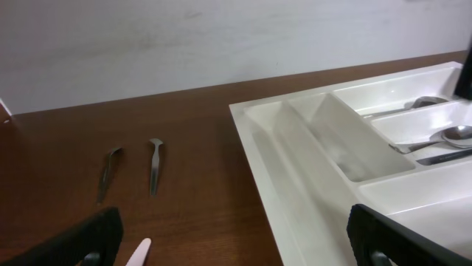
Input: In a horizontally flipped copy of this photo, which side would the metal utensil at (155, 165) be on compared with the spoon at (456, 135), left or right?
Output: Right.
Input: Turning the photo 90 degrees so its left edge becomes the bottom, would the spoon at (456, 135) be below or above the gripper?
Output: Above.
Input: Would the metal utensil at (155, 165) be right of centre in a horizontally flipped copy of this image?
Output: Yes.
